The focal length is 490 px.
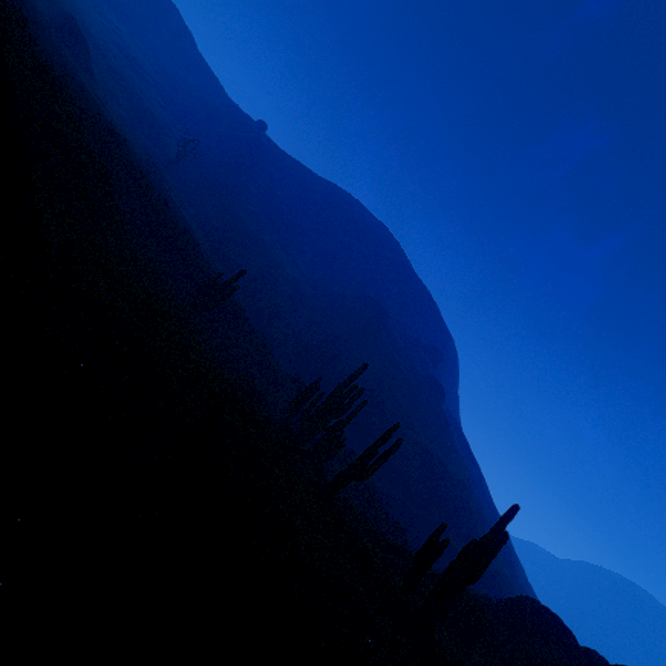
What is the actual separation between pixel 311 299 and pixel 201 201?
795 inches

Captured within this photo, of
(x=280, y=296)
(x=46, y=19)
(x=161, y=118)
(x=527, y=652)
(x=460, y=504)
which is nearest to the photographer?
(x=527, y=652)

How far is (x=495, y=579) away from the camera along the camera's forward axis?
182 feet

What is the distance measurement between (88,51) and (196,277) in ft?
118

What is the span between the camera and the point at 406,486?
172 ft

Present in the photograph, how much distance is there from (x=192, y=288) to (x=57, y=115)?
18.4m

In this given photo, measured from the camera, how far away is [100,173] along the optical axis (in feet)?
60.4

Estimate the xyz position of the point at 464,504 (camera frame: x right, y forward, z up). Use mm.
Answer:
(15280, 57863, -19665)

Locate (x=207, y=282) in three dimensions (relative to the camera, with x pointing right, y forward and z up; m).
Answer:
(-7.12, 27.97, 2.93)

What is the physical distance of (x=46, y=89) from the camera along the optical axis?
1644 cm

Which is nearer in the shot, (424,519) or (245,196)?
(424,519)

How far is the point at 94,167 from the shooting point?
59.0ft

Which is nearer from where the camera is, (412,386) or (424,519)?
(424,519)

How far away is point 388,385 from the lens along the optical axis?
63.7 metres

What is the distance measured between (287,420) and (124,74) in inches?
2792

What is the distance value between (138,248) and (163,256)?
12.8 ft

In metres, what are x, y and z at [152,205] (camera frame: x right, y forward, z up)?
(-12.01, 32.48, 8.52)

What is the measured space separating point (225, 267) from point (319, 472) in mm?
39364

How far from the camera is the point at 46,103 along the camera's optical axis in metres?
16.0

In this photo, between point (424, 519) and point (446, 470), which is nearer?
point (424, 519)

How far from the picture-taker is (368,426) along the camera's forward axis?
56165 millimetres

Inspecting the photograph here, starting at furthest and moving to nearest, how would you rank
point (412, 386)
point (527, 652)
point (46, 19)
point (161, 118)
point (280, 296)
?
point (161, 118) → point (412, 386) → point (280, 296) → point (46, 19) → point (527, 652)

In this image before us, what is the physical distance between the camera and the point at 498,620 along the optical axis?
23018mm
